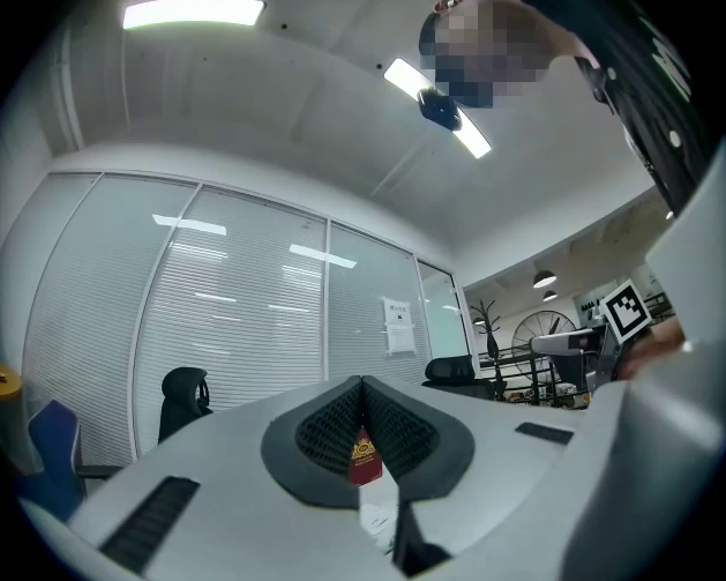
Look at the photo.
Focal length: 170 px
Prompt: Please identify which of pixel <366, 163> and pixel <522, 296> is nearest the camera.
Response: Pixel <366, 163>

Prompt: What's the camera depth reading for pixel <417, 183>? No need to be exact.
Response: About 8 ft

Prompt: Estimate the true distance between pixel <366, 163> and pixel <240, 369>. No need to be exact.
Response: About 8 ft

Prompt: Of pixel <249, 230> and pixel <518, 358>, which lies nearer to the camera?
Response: Pixel <249, 230>

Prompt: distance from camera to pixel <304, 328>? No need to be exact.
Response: About 3 ft

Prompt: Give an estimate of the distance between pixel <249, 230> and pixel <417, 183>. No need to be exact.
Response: About 8 ft

